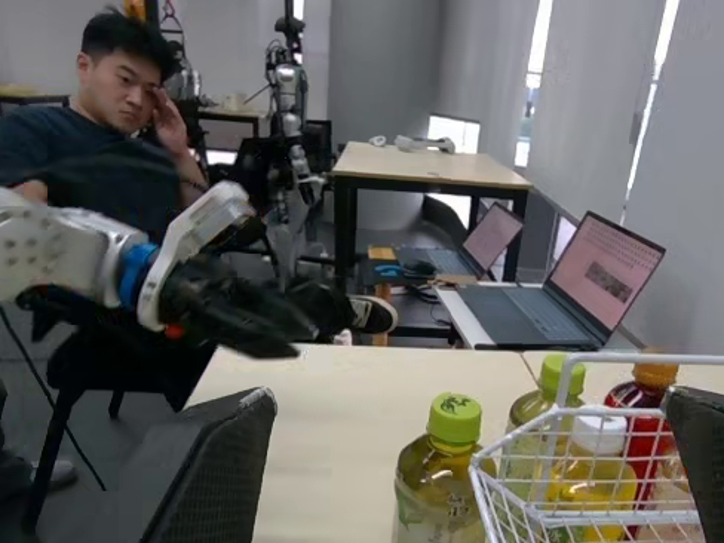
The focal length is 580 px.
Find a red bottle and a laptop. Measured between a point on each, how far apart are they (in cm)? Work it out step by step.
Red bottle: pixel (626, 396), depth ~ 41.5 cm
Laptop: pixel (607, 263), depth ~ 111.4 cm
Offset across the image ~ 28.7 cm
Depth offset = 111.4 - 41.5 = 69.9 cm
Distance = sqrt(offset across the image**2 + depth offset**2) = sqrt(28.7**2 + 69.9**2) = 75.6 cm
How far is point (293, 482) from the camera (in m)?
0.479
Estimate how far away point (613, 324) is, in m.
1.039
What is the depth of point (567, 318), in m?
1.153
